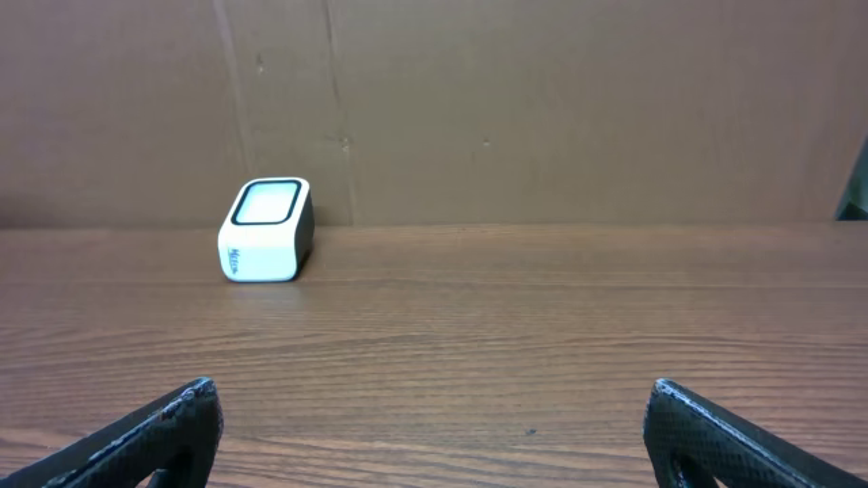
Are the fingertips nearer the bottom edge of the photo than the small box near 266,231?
Yes.
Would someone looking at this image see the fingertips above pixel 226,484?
Yes.
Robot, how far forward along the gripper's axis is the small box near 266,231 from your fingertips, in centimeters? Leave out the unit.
38.5
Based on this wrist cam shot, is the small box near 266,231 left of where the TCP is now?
Yes.
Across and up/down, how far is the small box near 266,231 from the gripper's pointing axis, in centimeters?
18.8 to the left, 12.4 down
